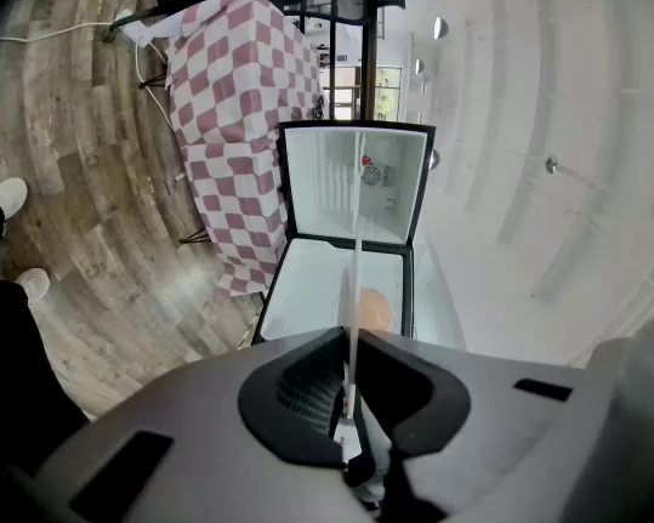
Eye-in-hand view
Operator: What depth would a depth sensor at the camera report for point (197, 323)? Tell me briefly.
Robot: It's 115.0 cm away.
Operator: Depth reading at point (436, 187)? Tell me briefly.
Robot: It's roughly 276.3 cm from the lens.
Operator: what is distance of point (299, 149) to the camera
Tell me briefly.
Robot: Roughly 55.6 cm.
Operator: Given point (307, 168) and point (448, 217), return the one closer to the camera. Tell me briefly.
Robot: Pretty sure it's point (307, 168).
Operator: Which is closer to the camera if you compare point (260, 199) and point (379, 222)? Tell me briefly.
Robot: Pretty sure it's point (260, 199).
